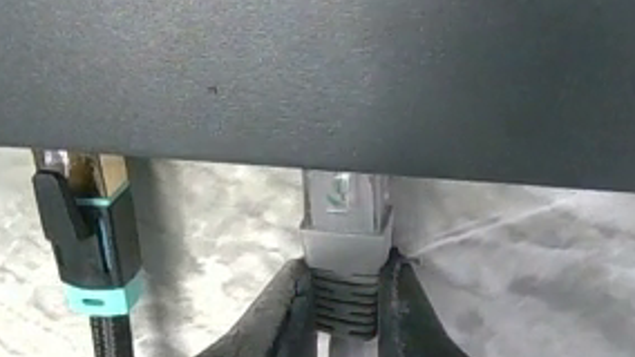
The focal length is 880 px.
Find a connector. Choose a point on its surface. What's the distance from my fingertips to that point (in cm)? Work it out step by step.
Where the fingertips would meet: at (347, 278), depth ≈ 14.9 cm
Connector: at (345, 206), depth ≈ 13.7 cm
Forward = object depth - fingertip depth = 13.7 - 14.9 = -1.2 cm
Right of the fingertips ≈ 0.0 cm
Down from the fingertips ≈ -1.3 cm
Straight-line distance = sqrt(forward^2 + right^2 + down^2) = sqrt((-1.2)^2 + 0.0^2 + (-1.3)^2) = 1.8 cm
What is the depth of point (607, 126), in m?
0.113
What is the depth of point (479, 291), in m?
0.150
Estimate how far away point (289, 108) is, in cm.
11.8
